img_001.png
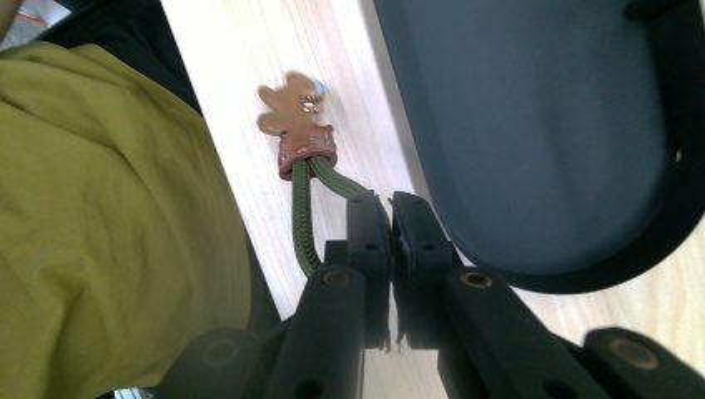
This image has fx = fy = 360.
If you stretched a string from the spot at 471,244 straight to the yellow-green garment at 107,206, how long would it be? Somewhere around 11.0in.
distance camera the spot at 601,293 About 9.6in.
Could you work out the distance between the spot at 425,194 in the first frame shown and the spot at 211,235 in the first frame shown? Best guess: 7.3in.
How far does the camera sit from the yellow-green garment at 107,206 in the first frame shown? I'd estimate 11.2in.
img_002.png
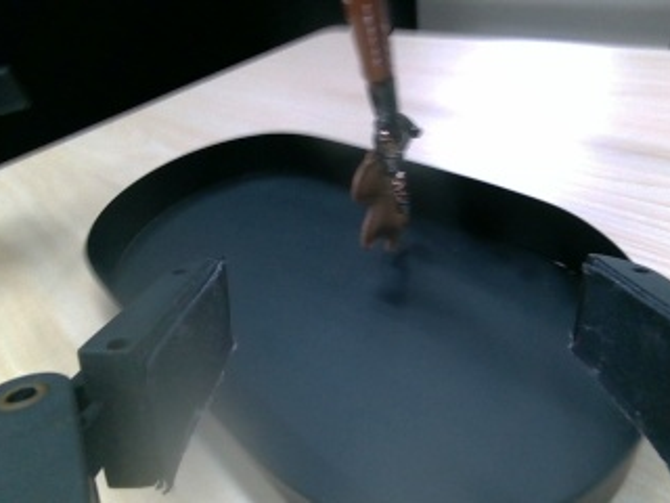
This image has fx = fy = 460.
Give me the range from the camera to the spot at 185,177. 12.6in.
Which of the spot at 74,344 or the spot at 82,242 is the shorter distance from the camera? The closer one is the spot at 74,344.
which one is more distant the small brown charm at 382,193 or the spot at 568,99 the spot at 568,99
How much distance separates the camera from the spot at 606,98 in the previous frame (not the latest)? Looks like 8.6in.
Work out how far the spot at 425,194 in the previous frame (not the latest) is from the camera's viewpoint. I'd estimate 9.6in.
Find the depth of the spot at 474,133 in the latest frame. Its depth is about 13.0in.
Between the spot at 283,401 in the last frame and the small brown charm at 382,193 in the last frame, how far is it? Best guess: 3.9in.
